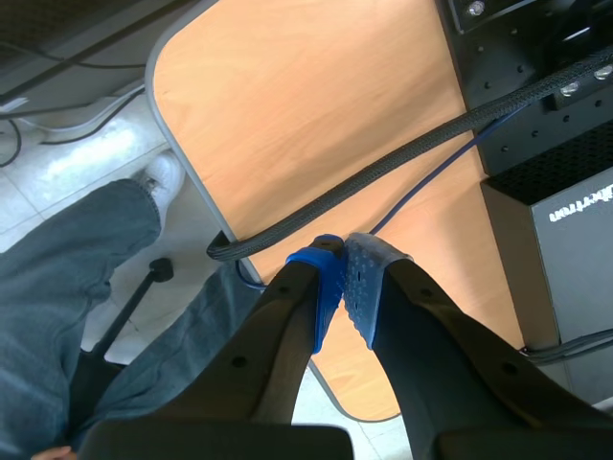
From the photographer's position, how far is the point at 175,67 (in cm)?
29.3

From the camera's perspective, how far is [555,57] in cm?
31.3

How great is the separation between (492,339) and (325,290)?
1.97 inches

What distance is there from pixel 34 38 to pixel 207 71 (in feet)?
0.868

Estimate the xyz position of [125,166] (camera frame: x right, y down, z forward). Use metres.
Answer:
(-0.484, -0.188, 0.988)

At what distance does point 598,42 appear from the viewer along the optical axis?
0.989 feet

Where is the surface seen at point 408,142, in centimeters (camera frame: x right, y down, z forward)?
(8.9, -8.6, 33.9)

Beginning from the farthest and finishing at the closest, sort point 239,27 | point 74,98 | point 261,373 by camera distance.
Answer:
point 74,98, point 239,27, point 261,373

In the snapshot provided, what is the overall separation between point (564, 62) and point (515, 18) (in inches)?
2.21

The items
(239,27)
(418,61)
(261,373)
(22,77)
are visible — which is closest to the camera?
(261,373)

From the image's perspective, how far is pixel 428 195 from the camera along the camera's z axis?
0.362m

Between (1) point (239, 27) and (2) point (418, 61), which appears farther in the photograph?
(2) point (418, 61)

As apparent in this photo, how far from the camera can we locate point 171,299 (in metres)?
1.138

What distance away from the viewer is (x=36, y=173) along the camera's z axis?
0.970 m

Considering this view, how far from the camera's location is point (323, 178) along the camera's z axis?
13.44 inches

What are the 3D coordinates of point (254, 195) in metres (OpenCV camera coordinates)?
(-0.050, -0.038, 0.339)

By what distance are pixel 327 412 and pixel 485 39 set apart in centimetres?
133.3

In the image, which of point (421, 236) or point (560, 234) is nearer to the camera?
point (560, 234)

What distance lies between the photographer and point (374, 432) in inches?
59.89

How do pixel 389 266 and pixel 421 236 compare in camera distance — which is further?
pixel 421 236

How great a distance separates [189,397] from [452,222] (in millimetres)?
358

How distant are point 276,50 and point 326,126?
72mm

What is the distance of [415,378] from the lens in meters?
0.089
